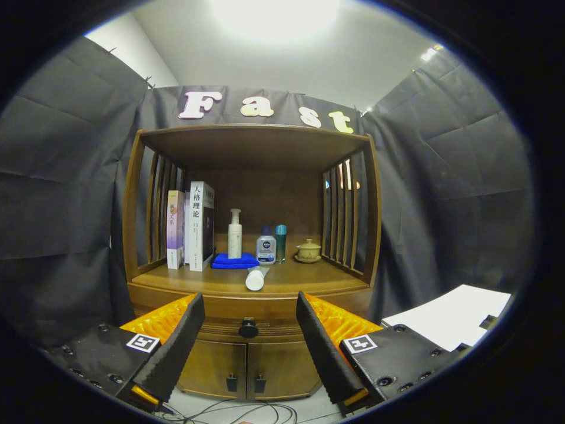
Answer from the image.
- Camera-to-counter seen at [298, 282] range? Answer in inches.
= 16.2
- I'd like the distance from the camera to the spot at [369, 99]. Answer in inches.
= 63.4
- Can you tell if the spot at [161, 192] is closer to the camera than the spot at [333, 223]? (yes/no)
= Yes.
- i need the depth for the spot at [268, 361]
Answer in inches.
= 11.8
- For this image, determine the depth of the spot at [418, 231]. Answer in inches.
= 36.6
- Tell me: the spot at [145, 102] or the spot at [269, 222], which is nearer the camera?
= spot at [269, 222]
